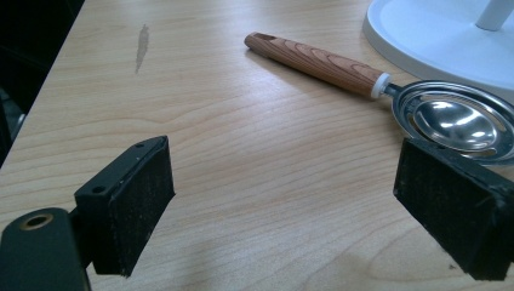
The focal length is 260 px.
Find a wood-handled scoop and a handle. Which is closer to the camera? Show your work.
Wood-handled scoop: pixel (449, 113), depth ≈ 15.7 cm
Handle: pixel (337, 69), depth ≈ 18.1 cm
Depths: 15.7 < 18.1
Closer: wood-handled scoop
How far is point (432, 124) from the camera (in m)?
0.153
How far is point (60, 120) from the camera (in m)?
0.175
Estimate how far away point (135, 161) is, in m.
0.076
